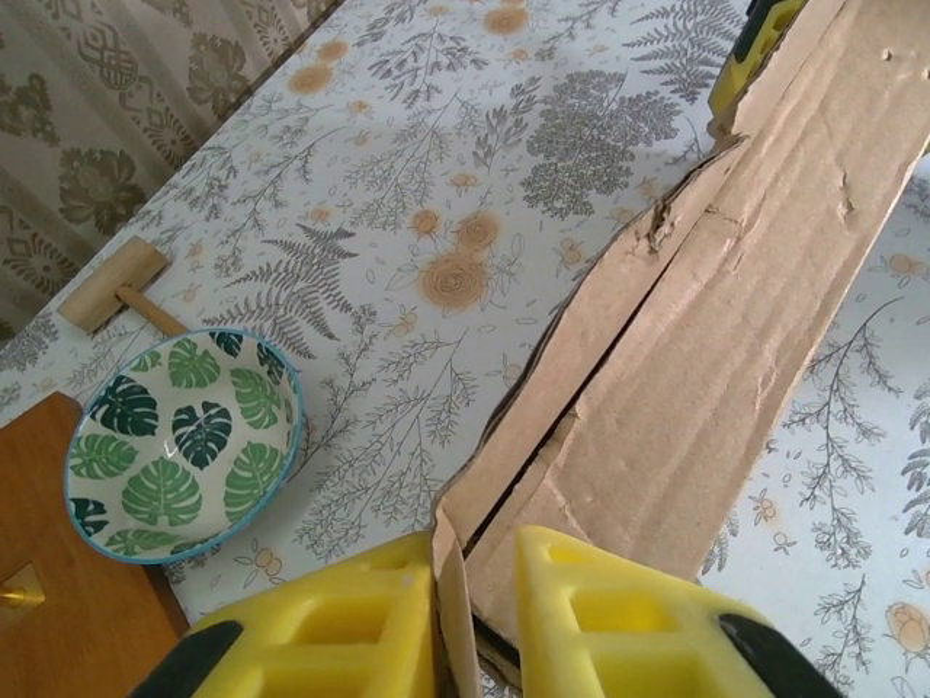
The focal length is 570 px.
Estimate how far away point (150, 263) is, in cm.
39.5
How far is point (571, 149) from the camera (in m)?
0.411
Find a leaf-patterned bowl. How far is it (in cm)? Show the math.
Position in the image: (185, 442)
Endpoints: (113, 376), (252, 515)
Size in the image = √((252 − 113)² + (515 − 376)²) = 197 px
Physical size ≈ 10.6 cm
Depth = focal length × physical size ÷ size in the image = 570 × 10.6 ÷ 197 = 30.7 cm
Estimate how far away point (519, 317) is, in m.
0.349
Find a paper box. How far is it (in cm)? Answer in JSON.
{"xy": [625, 442], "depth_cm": 13.5}
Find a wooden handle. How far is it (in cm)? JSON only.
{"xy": [127, 294], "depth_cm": 38.1}
